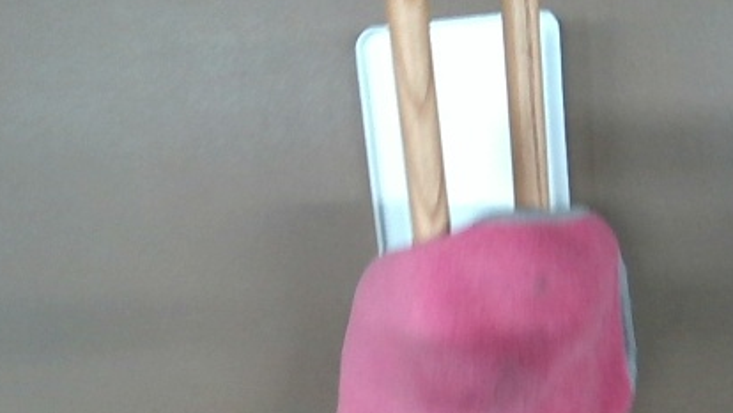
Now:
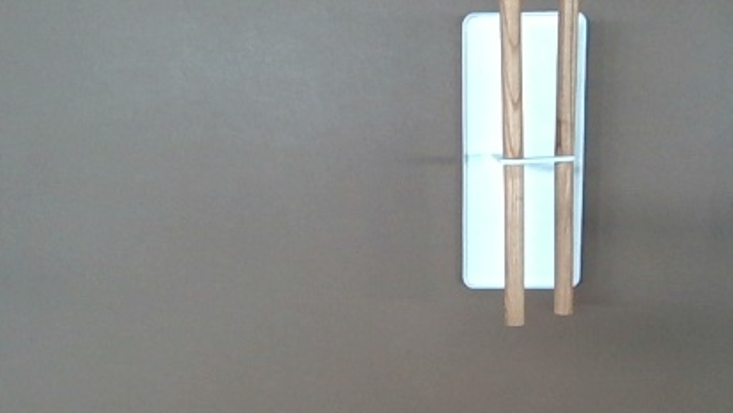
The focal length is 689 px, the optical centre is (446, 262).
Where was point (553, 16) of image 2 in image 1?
[495, 20]
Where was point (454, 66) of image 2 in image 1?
[351, 112]
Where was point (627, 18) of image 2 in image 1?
[625, 12]
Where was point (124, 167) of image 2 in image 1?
out of view
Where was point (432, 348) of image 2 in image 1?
out of view
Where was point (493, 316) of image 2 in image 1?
out of view
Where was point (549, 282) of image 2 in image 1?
out of view
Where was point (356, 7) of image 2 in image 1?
[184, 31]
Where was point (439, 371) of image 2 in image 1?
out of view
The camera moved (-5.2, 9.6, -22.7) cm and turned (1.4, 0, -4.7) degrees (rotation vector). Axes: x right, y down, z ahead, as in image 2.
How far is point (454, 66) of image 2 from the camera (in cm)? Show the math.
Same point in image 1: (351, 112)
Lens distortion: small
With the camera's turn undone = (351, 112) rotated by (-1.4, 0, 4.7) degrees = (363, 122)
Parallax in x = 363 − 454 = -91 px
Pixels from centre = 363 − 446 = -83 px
Depth = (focal length × move right − pixels from centre × move ahead) / parallax = (689 × (-5.2) − (-83) × (-22.7)) / (-91) = (-3582.8 − 1884.1) / (-91) = -5466.9 / (-91) = 60.1 cm
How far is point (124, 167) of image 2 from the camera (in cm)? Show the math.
Same point in image 1: out of view, so can't triangulate
Depth ≈ 63.1 cm
